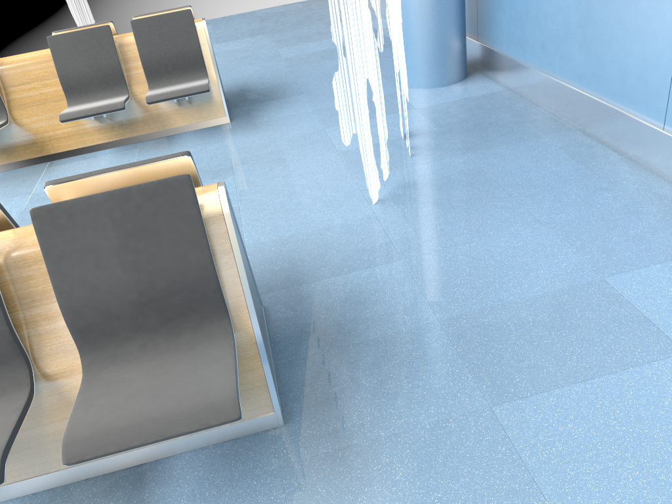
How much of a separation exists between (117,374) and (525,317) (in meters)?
1.55

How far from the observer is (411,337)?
235cm

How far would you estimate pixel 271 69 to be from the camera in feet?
20.3

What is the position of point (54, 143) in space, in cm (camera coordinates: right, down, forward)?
(-230, -89, 477)

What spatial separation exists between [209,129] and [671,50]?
337cm

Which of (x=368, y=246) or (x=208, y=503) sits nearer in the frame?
(x=208, y=503)

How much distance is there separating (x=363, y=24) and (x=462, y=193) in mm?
1063

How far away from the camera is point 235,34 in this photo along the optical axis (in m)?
8.09

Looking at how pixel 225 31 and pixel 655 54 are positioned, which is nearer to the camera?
pixel 655 54

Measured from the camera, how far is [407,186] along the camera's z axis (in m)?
3.47

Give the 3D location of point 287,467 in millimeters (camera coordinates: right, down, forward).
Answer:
(-158, 708, 1910)

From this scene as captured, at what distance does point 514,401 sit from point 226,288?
3.46 ft

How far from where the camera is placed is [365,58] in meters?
3.00

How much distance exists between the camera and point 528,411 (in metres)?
1.95

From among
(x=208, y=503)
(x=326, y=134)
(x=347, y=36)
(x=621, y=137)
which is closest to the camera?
(x=208, y=503)

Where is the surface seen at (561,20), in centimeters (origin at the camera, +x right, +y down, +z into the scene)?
(145, -149, 374)

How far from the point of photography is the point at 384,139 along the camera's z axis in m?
3.34

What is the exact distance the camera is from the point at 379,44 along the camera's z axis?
311cm

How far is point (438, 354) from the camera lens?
225 cm

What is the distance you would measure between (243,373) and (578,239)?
1.71 meters

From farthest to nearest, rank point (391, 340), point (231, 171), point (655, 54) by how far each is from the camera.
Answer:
point (231, 171) → point (655, 54) → point (391, 340)

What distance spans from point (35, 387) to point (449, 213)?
2116 millimetres

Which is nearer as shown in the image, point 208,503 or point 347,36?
point 208,503
